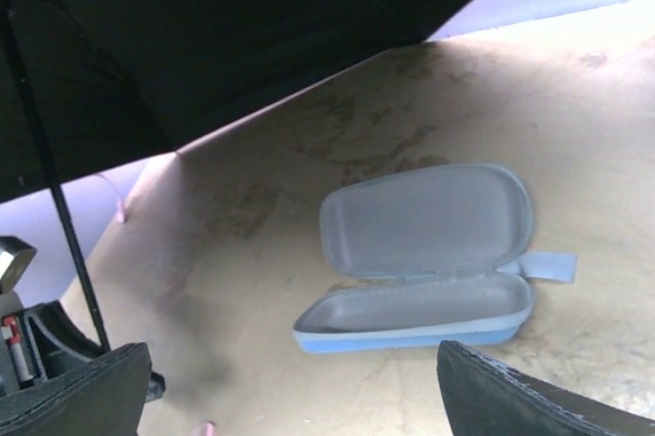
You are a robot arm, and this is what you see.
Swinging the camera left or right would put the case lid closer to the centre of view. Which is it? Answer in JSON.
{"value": "right"}

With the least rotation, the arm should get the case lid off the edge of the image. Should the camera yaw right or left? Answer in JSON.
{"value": "left"}

